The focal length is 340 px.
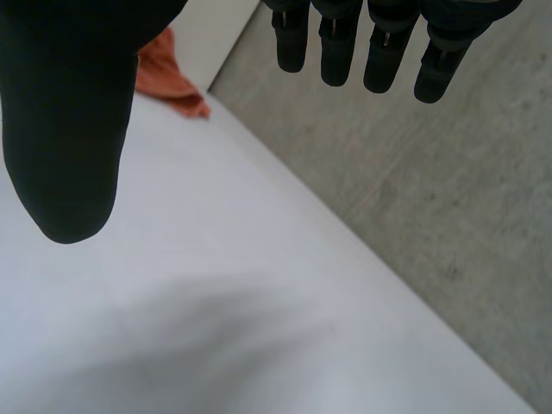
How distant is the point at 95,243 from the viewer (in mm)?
237

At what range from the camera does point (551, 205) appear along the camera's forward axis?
20.33 inches

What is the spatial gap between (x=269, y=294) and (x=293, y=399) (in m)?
0.100

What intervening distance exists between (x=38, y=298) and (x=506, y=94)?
686 mm

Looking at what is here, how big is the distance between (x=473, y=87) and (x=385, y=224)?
0.289 meters

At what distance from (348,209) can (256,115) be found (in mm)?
360

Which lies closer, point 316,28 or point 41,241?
point 41,241

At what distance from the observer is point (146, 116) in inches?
19.47

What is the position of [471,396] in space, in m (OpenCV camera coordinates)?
(0.237, 0.230, 0.403)

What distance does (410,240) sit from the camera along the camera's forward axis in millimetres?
633

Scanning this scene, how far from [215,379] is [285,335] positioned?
0.287ft

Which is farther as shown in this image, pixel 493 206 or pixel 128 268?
pixel 493 206

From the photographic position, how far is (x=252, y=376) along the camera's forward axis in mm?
225

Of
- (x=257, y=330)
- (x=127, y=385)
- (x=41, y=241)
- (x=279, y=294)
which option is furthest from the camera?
(x=279, y=294)

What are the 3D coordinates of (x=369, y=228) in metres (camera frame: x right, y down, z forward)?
(0.193, 0.048, 0.682)

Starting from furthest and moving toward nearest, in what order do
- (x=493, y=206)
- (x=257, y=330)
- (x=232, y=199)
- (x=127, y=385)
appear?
(x=493, y=206) → (x=232, y=199) → (x=257, y=330) → (x=127, y=385)

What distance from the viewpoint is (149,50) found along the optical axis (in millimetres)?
646

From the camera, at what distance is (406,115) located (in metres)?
0.658

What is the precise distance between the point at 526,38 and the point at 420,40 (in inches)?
6.73

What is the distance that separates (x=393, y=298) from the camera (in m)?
0.515

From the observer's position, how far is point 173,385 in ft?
0.615

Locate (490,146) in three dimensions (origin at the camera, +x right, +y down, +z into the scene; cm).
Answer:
(36.8, -9.8, 57.0)
